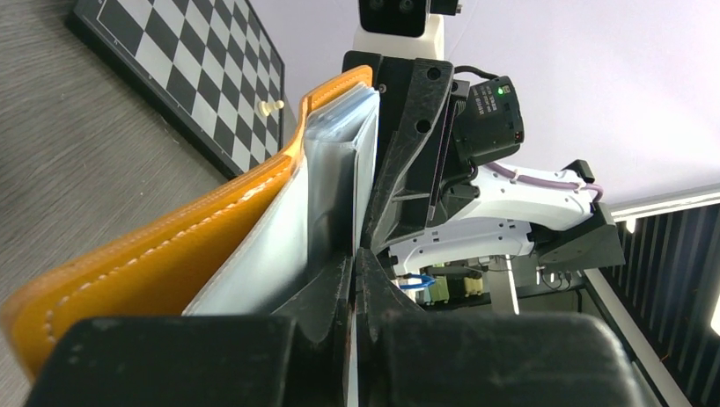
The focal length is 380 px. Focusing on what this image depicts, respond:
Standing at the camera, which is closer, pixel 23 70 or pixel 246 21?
pixel 23 70

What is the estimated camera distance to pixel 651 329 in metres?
3.529

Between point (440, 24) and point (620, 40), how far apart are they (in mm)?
641

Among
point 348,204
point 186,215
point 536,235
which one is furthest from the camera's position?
point 536,235

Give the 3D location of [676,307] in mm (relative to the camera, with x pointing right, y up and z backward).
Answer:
(2669, -877, -3181)

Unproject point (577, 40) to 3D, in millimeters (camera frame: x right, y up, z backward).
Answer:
(394, 295, -685)

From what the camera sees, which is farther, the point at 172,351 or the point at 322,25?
the point at 322,25

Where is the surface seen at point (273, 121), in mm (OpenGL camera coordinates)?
(-130, 122, -567)

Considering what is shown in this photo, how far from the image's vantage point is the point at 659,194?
0.858 m

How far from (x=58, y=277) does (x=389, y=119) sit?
0.176 metres

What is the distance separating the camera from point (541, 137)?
0.787 metres

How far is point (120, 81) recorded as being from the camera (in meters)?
0.310

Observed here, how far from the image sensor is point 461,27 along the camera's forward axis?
67.3cm

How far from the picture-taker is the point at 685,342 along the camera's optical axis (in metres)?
3.124

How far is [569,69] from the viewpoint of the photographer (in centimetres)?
71.2

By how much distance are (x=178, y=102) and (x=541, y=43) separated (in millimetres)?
634

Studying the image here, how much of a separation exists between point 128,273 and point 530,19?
0.764 meters

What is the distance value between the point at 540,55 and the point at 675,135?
35.5 cm

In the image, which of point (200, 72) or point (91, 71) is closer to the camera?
point (91, 71)

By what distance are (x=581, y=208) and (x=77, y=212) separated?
478 millimetres

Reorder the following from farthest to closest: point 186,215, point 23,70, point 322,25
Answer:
1. point 322,25
2. point 23,70
3. point 186,215

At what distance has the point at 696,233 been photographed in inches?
114.54

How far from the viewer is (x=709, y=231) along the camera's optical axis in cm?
278.0
